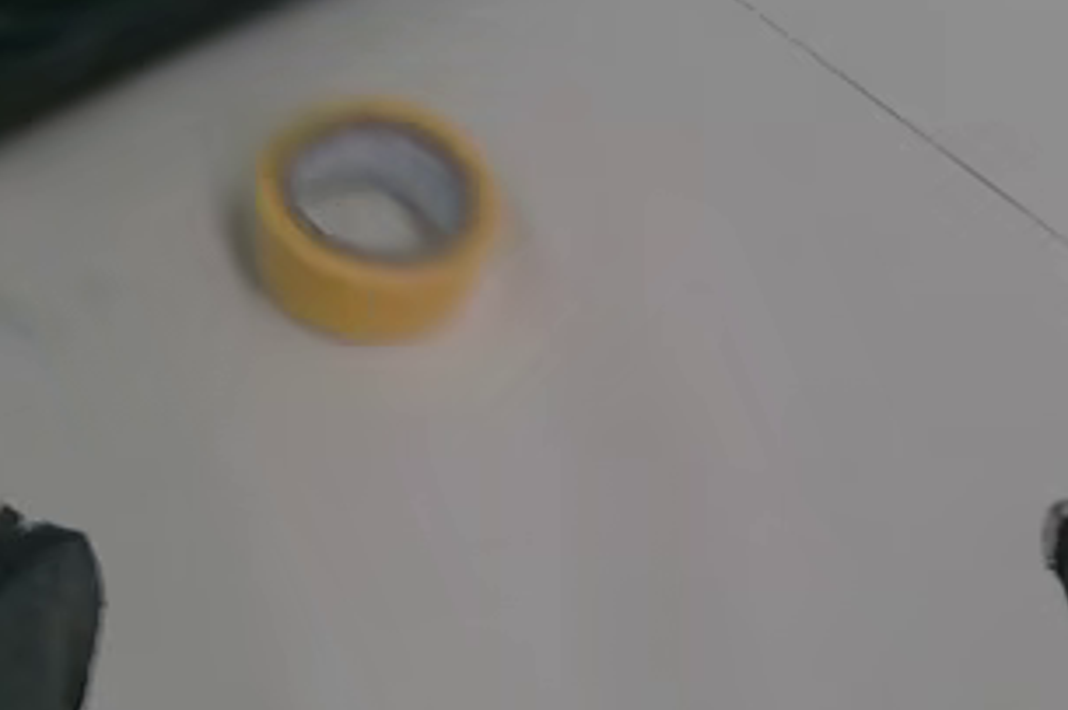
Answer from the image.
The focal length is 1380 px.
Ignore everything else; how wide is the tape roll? 4.7 cm
